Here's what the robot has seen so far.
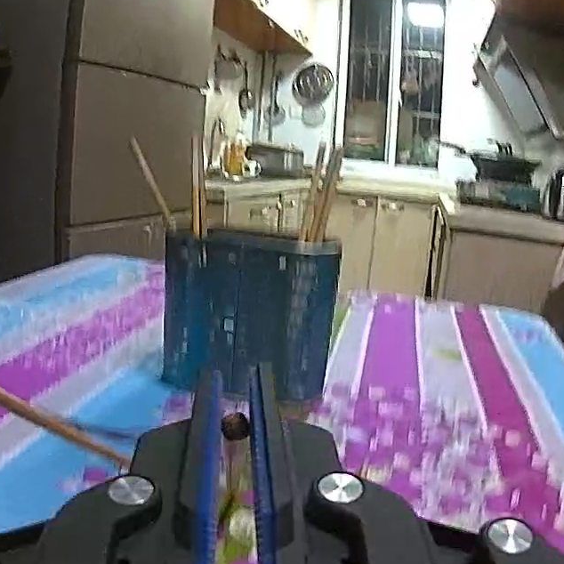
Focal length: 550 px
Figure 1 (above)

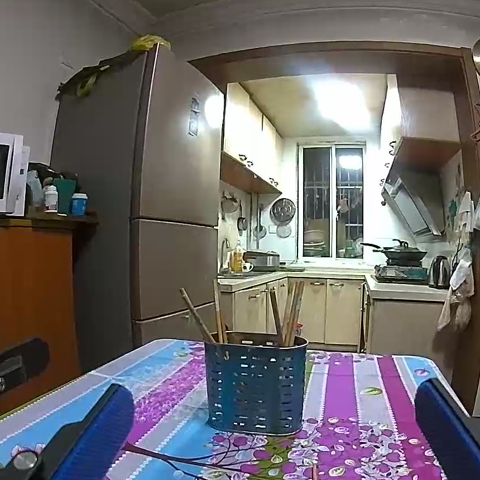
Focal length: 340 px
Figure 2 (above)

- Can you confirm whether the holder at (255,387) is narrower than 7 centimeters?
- No
